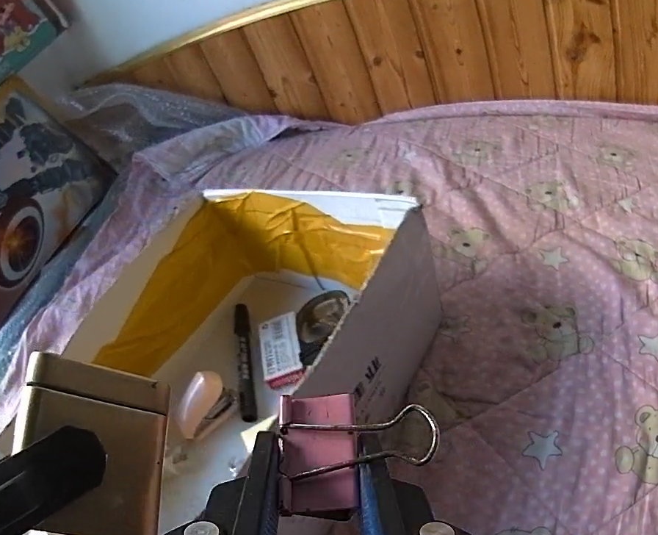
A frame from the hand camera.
Operator: Tell which is farther away: the surface at [410, 328] or the pink binder clip at [319, 455].
A: the pink binder clip at [319, 455]
B: the surface at [410, 328]
Robot: B
Operator: the depth at the surface at [151, 507]?
A: 110 mm
B: 65 mm
Robot: A
Operator: How far away from the viewer does the surface at [134, 155] sit?
A: 425 mm
B: 741 mm
C: 244 mm
D: 1293 mm
Robot: B
